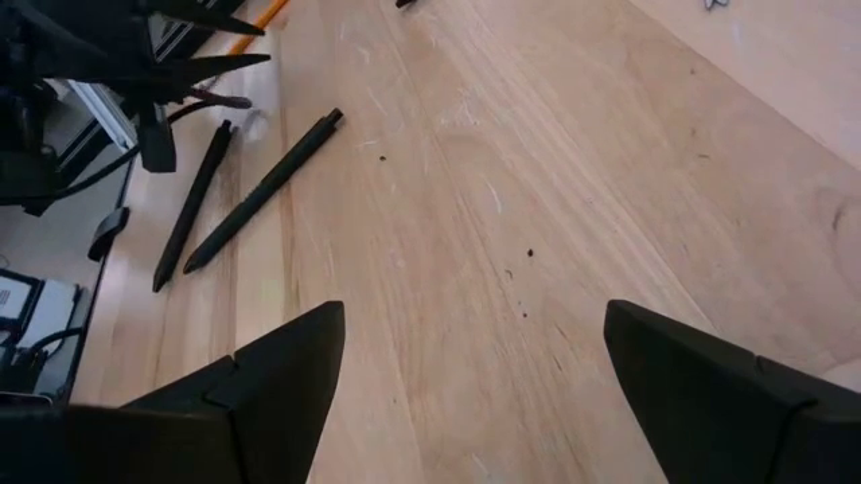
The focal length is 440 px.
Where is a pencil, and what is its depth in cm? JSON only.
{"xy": [320, 132], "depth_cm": 25.2}
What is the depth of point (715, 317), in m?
0.110
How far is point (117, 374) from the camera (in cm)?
28.2
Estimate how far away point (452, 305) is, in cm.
15.7
